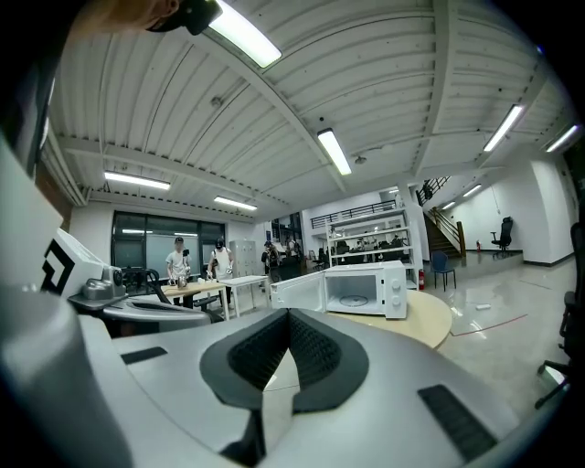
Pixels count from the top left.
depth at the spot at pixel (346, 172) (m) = 2.32
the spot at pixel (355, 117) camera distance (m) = 1.48
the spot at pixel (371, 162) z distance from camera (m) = 2.51
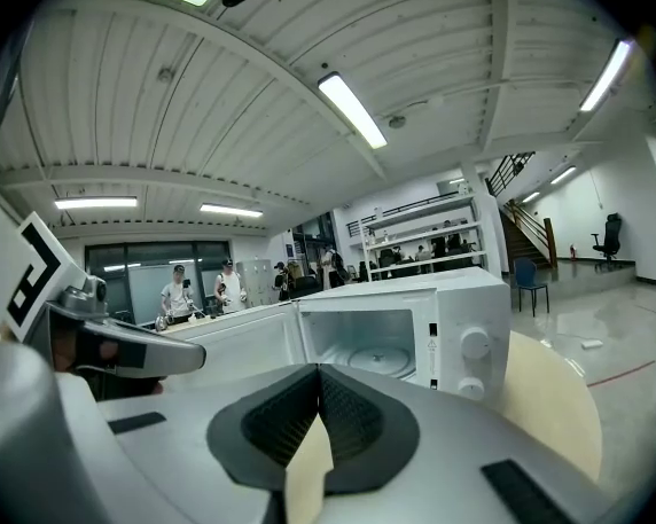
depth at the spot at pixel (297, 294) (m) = 2.12
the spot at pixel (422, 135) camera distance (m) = 2.24
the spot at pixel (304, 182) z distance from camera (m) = 3.18
